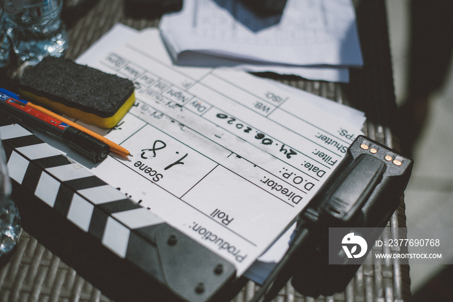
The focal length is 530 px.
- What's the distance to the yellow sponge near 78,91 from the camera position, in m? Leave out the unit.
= 0.477
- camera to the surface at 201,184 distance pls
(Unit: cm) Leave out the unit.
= 44.9
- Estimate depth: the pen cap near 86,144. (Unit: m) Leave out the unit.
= 0.453
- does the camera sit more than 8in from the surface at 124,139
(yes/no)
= yes
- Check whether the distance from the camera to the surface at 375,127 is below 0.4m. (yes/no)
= no
